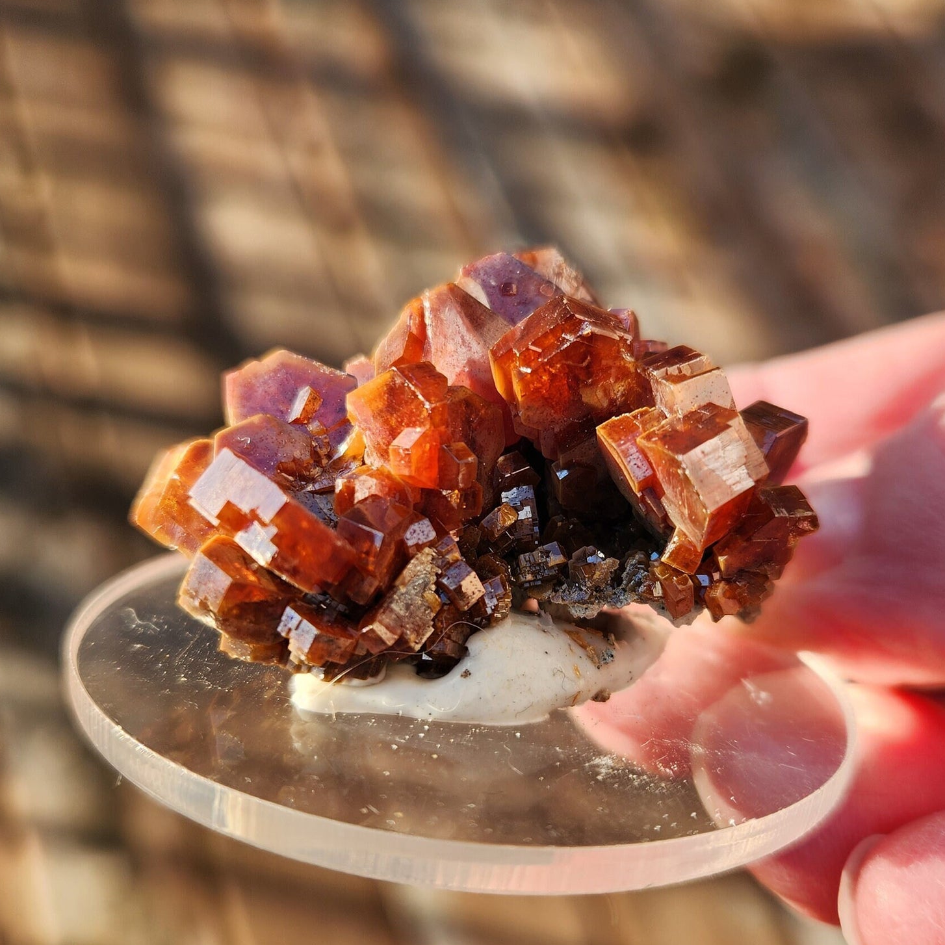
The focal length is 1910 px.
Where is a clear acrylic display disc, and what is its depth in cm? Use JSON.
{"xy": [450, 771], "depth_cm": 11.6}
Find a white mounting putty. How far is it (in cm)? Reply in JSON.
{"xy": [504, 673], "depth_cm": 12.2}
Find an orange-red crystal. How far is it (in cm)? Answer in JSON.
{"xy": [475, 479], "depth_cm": 12.2}
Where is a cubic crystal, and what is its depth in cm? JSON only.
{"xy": [568, 370], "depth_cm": 12.2}
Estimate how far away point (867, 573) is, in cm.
14.6
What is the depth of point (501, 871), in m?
0.108
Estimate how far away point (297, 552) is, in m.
0.115
